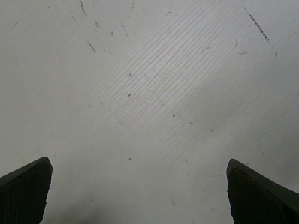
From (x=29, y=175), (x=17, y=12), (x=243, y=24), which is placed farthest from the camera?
(x=17, y=12)

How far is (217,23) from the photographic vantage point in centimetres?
28.1

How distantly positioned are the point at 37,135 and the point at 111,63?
0.448 feet

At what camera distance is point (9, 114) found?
38.1 centimetres

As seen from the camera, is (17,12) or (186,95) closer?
(186,95)

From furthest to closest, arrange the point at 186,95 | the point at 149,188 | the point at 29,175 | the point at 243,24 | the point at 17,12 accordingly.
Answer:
1. the point at 17,12
2. the point at 149,188
3. the point at 186,95
4. the point at 243,24
5. the point at 29,175

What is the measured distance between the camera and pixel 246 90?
0.910ft

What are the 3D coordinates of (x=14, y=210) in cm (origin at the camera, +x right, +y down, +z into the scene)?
(-5.0, 3.7, 10.6)

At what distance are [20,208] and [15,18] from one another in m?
0.313

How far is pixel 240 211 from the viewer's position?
122 millimetres

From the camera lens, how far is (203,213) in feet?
0.994

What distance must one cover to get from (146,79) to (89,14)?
0.098 meters

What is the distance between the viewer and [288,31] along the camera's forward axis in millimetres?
261

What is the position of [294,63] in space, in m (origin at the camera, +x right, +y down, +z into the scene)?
(0.129, -0.042, 0.262)

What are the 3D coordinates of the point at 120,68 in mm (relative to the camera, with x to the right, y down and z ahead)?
(-31, -46, 320)

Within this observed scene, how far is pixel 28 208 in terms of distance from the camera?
120 millimetres

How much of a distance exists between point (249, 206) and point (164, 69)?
0.209 meters

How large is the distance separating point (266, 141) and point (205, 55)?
101mm

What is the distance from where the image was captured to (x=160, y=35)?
0.301 meters

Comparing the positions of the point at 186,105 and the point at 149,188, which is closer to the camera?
the point at 186,105

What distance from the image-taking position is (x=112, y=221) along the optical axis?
13.49 inches

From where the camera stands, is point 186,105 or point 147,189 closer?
point 186,105

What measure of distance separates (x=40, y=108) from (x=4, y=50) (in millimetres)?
88
